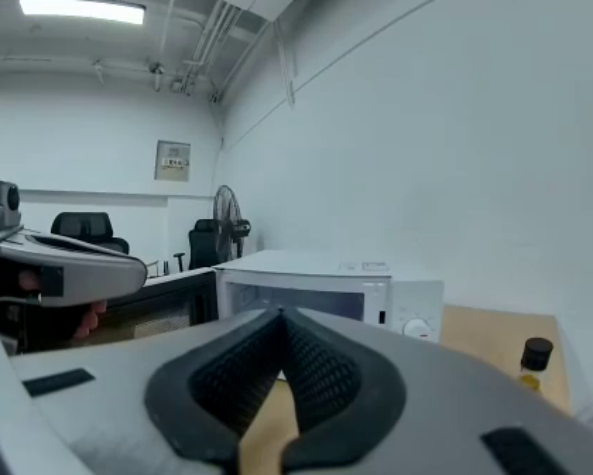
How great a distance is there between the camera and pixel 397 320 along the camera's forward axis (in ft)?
1.031

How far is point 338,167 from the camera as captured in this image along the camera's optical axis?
46.21 inches

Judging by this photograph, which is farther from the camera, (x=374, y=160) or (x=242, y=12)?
(x=242, y=12)

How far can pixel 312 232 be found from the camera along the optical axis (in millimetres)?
1389

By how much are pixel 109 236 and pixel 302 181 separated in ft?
4.080

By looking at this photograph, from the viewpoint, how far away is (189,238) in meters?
2.552

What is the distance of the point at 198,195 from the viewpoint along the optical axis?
2666 mm

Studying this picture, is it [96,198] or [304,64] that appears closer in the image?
[304,64]

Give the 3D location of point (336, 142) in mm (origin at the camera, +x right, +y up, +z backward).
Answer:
(243, 554, -1159)

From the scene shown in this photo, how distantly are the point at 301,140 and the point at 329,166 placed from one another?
0.355 meters

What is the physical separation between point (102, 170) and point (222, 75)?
1963 millimetres

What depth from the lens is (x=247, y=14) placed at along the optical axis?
4.646 ft

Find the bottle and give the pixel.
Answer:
(534, 365)

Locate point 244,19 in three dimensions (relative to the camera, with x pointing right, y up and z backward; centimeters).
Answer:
(-52.2, 221.3, -146.1)

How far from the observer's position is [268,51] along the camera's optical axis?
165.1cm

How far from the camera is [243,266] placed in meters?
0.441

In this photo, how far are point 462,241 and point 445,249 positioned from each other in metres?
0.077
